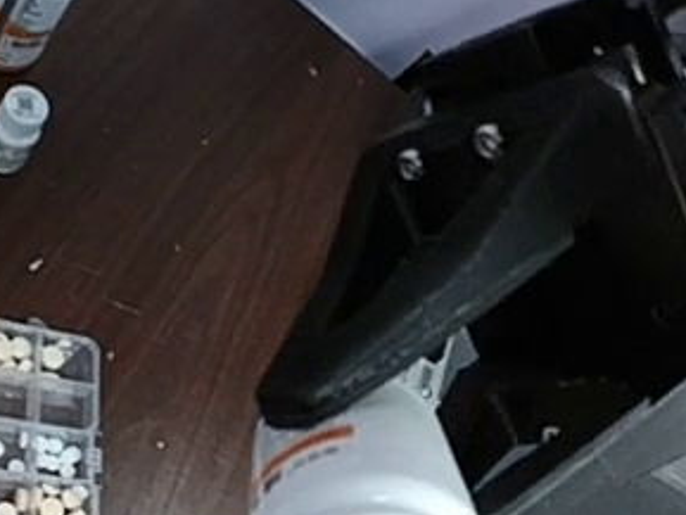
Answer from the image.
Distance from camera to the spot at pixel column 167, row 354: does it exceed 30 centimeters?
Yes.
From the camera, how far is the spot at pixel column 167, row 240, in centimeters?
47.9
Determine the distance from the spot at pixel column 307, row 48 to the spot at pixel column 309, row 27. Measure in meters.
0.030
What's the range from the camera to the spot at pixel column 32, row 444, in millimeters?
364
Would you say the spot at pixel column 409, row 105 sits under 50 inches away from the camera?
Yes.
